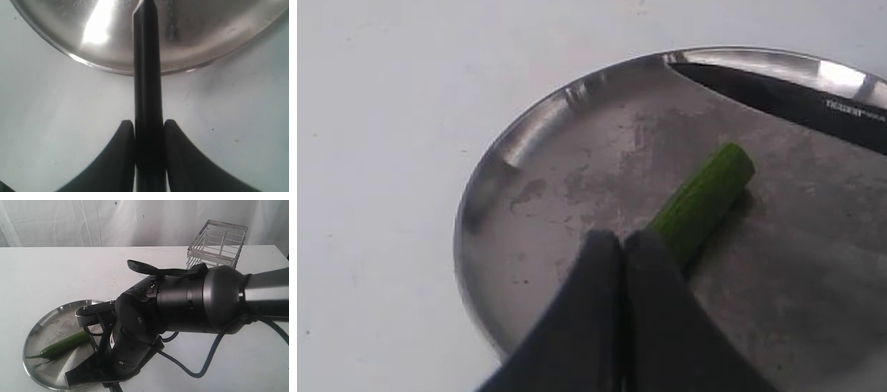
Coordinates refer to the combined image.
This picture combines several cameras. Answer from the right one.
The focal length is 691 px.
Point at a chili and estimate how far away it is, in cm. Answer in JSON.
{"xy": [703, 201], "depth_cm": 32.0}
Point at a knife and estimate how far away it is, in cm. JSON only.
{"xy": [841, 111], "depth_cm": 32.0}
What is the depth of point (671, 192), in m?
0.356
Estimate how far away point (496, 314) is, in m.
0.298
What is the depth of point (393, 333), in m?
0.302
